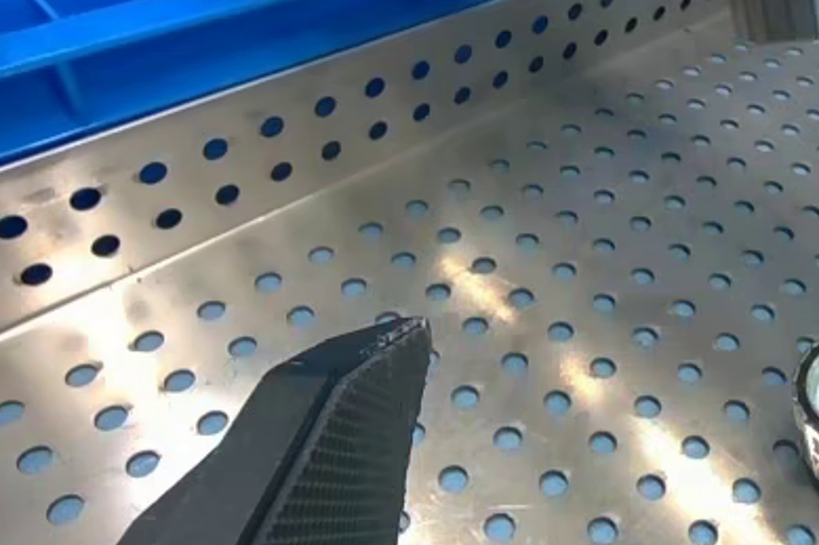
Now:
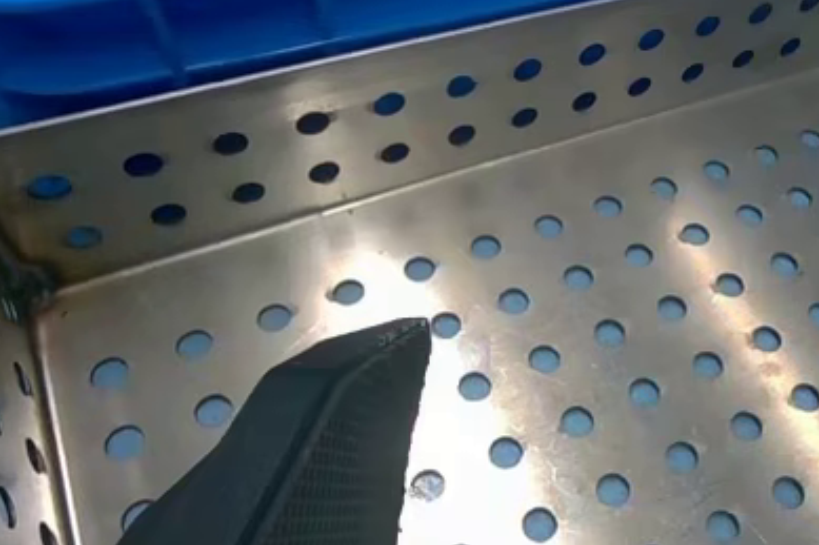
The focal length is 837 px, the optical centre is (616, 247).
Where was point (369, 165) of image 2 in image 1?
[147, 233]
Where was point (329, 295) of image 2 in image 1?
[131, 347]
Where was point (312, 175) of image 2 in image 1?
[95, 250]
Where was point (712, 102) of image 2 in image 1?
[451, 134]
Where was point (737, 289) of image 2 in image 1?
[492, 268]
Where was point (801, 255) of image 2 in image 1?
[541, 233]
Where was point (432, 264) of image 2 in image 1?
[222, 304]
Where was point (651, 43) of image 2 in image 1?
[376, 90]
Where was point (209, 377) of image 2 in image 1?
[26, 435]
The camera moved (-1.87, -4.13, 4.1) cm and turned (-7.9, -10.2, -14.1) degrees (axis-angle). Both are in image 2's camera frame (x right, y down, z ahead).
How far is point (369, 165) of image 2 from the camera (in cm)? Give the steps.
In image 1: (147, 233)
Lens distortion: small
Without the rotation = (147, 233) rotated by (7.9, 10.2, 14.1) degrees = (348, 32)
Parallax in y = 32 - 165 = -133 px
Pixels from centre = 32 - 247 = -215 px
Depth = (focal length · move down - pixels from centre · move ahead) / parallax = (837 · (-4.13) - (-215) · 4.1) / (-133) = (-3456.81 - (-881.5)) / (-133) = -2575.31 / (-133) = 19.4 cm
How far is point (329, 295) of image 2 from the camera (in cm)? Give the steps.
In image 1: (131, 347)
Lens distortion: small
Without the rotation = (131, 347) rotated by (7.9, 10.2, 14.1) degrees = (316, 134)
Parallax in y = 134 - 295 = -161 px
Pixels from centre = 134 - 247 = -113 px
Depth = (focal length · move down - pixels from centre · move ahead) / parallax = (837 · (-4.13) - (-113) · 4.1) / (-161) = (-3456.81 - (-463.3)) / (-161) = -2993.51 / (-161) = 18.6 cm
